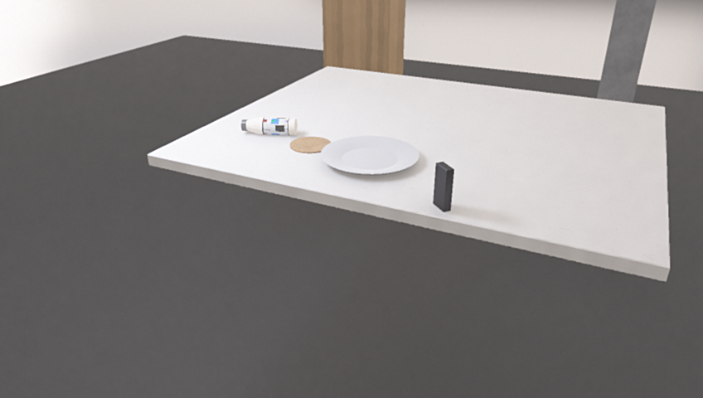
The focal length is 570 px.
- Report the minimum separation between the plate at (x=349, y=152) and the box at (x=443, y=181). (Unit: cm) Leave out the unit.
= 13.6
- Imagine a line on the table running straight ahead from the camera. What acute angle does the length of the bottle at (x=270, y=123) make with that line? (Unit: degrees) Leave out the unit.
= 84
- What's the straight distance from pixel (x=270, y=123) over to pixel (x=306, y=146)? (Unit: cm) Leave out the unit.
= 12.5
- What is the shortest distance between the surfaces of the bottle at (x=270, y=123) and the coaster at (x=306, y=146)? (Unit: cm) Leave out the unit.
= 1.9
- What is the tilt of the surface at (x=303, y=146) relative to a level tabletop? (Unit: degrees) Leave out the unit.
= 0
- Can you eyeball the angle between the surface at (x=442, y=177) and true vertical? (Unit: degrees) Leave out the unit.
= 1
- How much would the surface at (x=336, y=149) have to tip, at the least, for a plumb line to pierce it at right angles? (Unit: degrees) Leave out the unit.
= 15
